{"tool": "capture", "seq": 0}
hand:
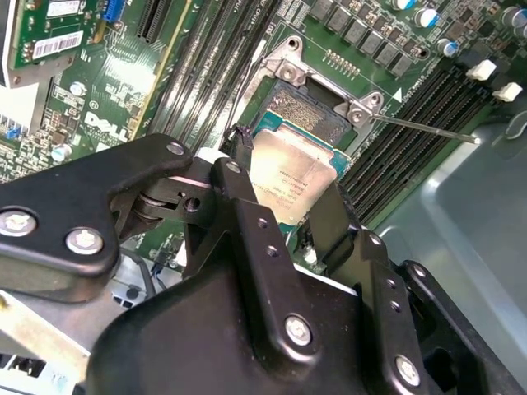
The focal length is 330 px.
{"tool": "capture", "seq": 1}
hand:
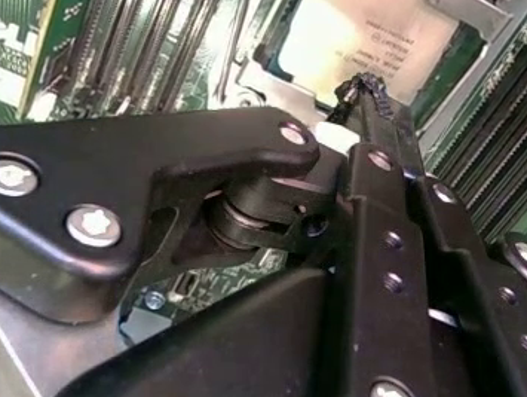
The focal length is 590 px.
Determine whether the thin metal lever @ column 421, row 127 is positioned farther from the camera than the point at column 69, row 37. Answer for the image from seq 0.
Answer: Yes.
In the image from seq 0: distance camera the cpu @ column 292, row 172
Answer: Around 15.2 centimetres.
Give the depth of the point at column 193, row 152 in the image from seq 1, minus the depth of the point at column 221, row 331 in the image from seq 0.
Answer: 3.4 centimetres.
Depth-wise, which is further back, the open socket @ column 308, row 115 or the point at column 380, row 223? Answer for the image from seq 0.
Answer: The point at column 380, row 223.
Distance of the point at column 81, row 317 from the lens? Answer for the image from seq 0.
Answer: Around 6.1 centimetres.
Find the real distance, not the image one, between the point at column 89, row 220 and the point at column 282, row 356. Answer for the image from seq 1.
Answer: Around 2.9 centimetres.
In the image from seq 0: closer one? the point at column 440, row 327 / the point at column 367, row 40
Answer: The point at column 440, row 327.
